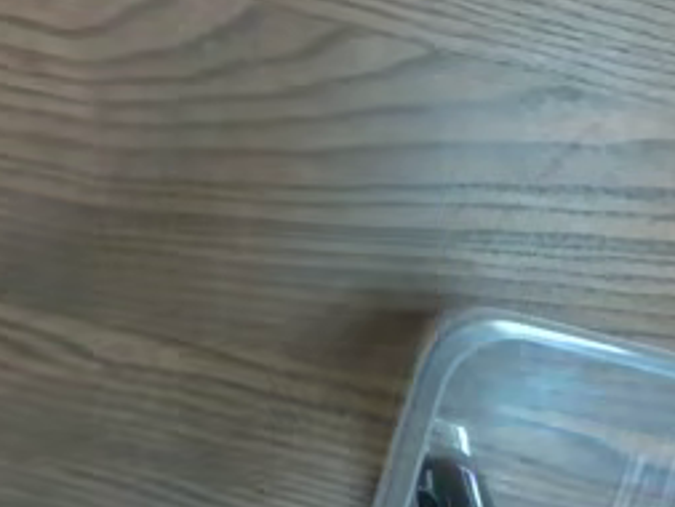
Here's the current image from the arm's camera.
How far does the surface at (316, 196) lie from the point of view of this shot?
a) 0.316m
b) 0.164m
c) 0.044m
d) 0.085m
a
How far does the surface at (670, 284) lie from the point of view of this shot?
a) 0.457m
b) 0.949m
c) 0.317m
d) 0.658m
c
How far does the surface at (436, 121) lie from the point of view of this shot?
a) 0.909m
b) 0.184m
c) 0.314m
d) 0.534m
c
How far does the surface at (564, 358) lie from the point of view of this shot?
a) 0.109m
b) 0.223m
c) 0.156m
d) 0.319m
d
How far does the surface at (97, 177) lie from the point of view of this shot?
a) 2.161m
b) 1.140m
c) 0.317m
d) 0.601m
c
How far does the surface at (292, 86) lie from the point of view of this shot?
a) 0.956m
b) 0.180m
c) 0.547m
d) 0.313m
d
